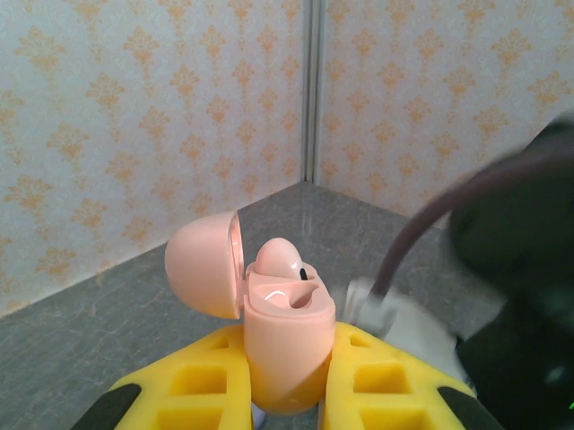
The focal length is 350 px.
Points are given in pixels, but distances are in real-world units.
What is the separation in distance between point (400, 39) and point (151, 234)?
2.058ft

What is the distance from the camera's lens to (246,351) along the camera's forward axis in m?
0.070

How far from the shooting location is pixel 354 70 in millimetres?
792

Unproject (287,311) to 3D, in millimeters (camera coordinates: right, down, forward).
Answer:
(1, 19, 70)

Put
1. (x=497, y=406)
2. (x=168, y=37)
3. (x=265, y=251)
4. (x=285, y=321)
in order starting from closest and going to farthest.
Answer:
(x=285, y=321) < (x=265, y=251) < (x=497, y=406) < (x=168, y=37)

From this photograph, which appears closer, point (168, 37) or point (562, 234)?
point (562, 234)

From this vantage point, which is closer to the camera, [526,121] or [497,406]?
[497,406]

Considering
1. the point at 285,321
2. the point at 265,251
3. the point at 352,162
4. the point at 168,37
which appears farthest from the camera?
the point at 352,162

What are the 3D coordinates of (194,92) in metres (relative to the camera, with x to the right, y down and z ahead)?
(-0.166, -0.231, 0.659)

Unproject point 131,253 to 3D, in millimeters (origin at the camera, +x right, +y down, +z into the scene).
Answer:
(-287, 73, 667)

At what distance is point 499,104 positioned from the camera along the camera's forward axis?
62.7cm

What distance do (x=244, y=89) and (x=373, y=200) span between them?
1.344 feet

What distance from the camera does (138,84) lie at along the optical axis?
1.896ft

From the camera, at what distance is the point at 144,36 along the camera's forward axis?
1.838ft

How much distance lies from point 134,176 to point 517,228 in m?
0.615

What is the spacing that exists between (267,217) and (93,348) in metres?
0.418

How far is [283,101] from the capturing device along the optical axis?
84.1 centimetres

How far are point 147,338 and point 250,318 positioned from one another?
0.469 meters

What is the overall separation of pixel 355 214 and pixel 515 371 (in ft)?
2.064

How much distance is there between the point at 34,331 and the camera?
487 mm

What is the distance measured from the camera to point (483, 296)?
0.550 metres

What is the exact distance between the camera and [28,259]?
0.538m

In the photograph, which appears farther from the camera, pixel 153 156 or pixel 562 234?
pixel 153 156
